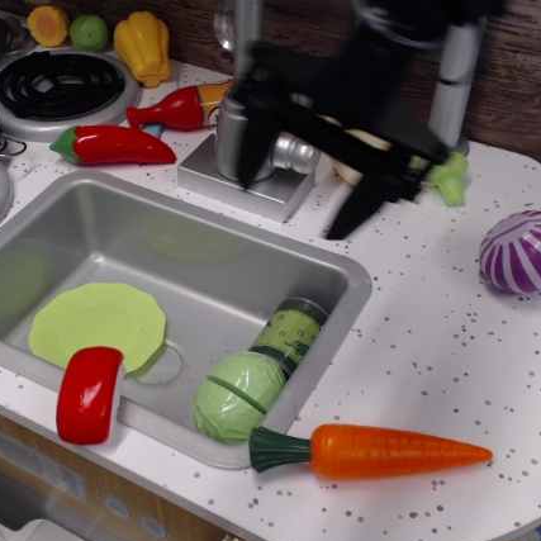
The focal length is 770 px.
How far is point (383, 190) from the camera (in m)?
0.343
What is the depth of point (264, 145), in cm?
35.1
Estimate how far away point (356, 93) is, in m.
0.318
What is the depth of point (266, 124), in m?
0.342
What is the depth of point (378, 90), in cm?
31.4
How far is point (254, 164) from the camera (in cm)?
36.1
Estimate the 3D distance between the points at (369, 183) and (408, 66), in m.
0.057
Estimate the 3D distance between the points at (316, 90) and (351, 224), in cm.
6.7
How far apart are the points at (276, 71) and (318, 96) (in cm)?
2.1
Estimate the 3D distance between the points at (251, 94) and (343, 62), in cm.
5.1
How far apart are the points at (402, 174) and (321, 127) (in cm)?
4.2
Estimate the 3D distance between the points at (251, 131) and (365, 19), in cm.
7.7
